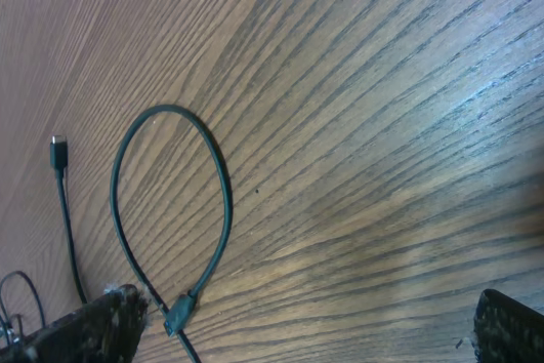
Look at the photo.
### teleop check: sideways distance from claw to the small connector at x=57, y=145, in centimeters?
Close to 24.0 cm left.

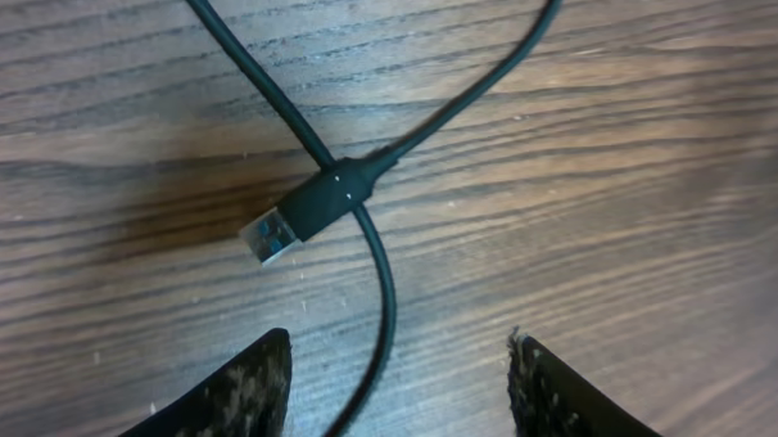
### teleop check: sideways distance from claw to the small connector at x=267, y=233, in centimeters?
Close to 3.8 cm left.

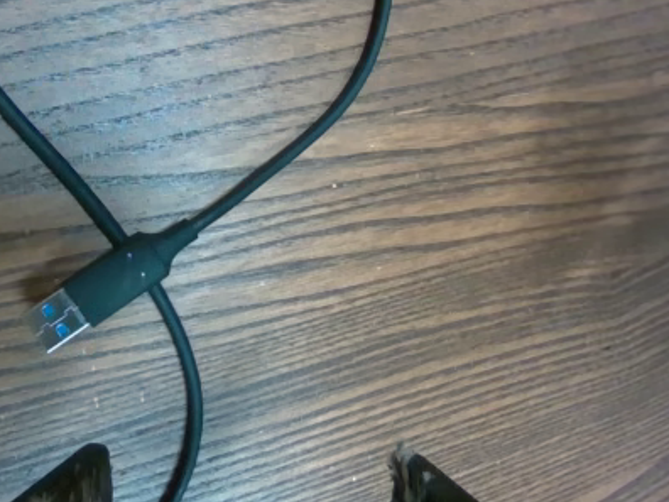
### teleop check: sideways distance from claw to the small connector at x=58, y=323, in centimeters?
Close to 5.1 cm left.

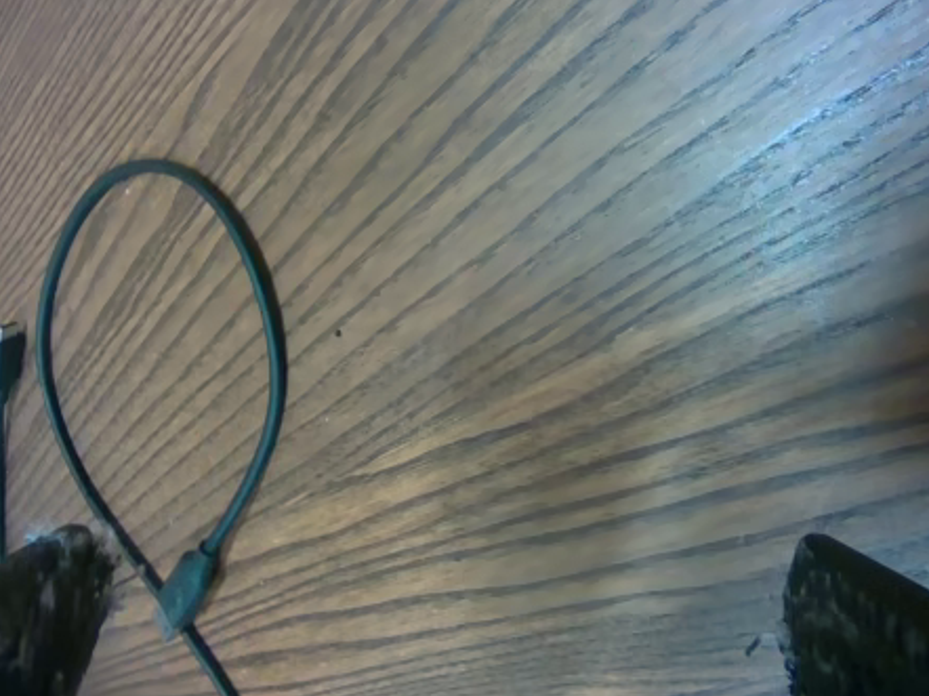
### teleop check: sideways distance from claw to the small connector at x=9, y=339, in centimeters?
Close to 18.7 cm left.

